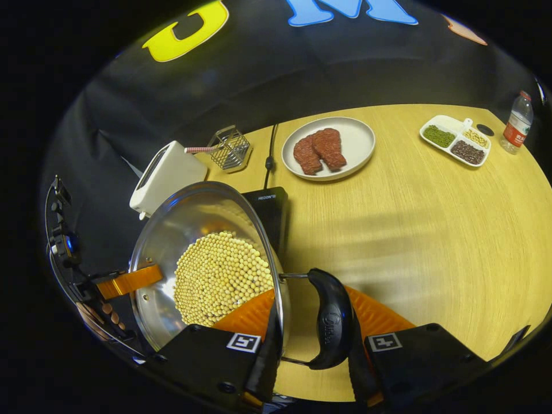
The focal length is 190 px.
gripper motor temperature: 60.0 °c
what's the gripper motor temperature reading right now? the gripper motor is reading 60.0 °c.
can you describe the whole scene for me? a light wooden table stands against a dark backdrop with big colourful letters on it. on the table there's a metal pan full of pale yellow beans, a white toaster-like appliance, a wire basket and a plate with reddish-brown pieces of meat. over on the right there's a divided dish with different beans or grains and a plastic bottle.
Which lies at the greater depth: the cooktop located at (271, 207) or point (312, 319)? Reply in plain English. the cooktop located at (271, 207)
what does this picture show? a gripper is at a wooden table with a metal pot of round yellowish beans, a plate of meat-like pieces and a few other kitchen items.
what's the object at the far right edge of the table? a plastic bottle
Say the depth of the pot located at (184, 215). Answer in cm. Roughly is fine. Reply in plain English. Depth: 24 centimeters.
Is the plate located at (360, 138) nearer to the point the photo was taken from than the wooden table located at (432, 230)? no
